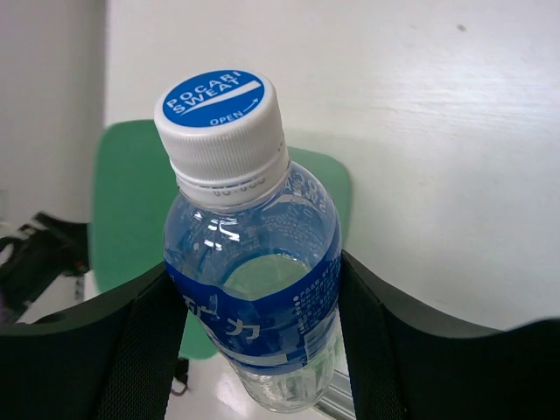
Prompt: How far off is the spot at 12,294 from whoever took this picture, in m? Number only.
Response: 0.422

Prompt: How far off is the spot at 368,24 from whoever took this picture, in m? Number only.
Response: 0.442

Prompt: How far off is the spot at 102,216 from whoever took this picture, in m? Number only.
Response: 0.378

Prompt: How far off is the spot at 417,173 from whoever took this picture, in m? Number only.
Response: 0.428

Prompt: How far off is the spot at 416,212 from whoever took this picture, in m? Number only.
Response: 0.434

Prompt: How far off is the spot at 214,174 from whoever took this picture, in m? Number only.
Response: 0.087

